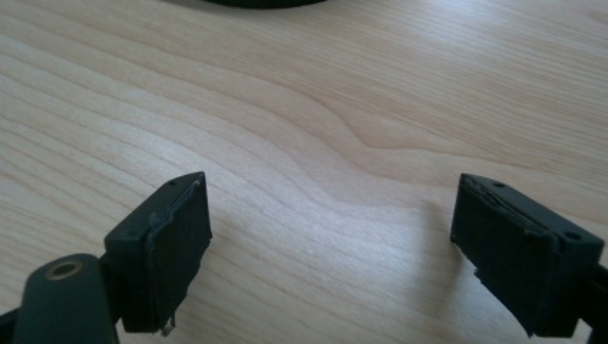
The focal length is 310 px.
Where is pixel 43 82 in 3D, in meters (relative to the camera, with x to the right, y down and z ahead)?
(-0.114, -0.039, 0.136)

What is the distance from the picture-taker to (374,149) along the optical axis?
0.391 ft

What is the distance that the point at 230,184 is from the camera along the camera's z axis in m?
0.12

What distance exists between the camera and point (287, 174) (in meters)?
0.12

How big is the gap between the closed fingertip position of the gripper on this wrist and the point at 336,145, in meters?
0.02

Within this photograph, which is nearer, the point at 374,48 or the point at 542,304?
the point at 542,304

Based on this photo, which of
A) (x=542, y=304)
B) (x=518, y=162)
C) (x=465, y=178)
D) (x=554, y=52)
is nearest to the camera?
(x=542, y=304)

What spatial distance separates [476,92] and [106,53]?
164 millimetres

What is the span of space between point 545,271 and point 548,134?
84 millimetres

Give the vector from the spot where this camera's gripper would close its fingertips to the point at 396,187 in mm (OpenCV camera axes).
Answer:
(25, -1, 1)

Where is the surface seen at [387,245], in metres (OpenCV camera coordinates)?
(0.028, 0.025, 0.105)

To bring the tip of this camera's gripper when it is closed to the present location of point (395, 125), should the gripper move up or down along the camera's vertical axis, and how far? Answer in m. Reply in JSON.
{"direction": "up", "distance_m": 0.025}

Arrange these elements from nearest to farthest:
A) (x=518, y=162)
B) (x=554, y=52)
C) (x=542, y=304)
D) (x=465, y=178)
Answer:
(x=542, y=304), (x=465, y=178), (x=518, y=162), (x=554, y=52)

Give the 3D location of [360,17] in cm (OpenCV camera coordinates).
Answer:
(2.7, -7.3, 14.7)

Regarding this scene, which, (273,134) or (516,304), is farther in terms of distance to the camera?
(273,134)

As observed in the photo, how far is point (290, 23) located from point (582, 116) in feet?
0.42

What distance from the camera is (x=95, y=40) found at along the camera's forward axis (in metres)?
0.14

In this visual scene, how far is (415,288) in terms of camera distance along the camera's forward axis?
0.10 metres

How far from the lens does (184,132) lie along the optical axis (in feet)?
0.41

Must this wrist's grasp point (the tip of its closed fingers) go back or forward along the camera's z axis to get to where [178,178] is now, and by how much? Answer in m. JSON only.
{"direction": "back", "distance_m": 0.027}

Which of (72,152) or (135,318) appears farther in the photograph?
(72,152)

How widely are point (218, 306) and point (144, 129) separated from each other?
0.07 metres

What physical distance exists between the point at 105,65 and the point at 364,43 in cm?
11.7

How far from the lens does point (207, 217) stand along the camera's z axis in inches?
3.52

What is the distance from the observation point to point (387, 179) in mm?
114

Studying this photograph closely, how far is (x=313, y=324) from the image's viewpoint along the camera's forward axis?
0.313 ft
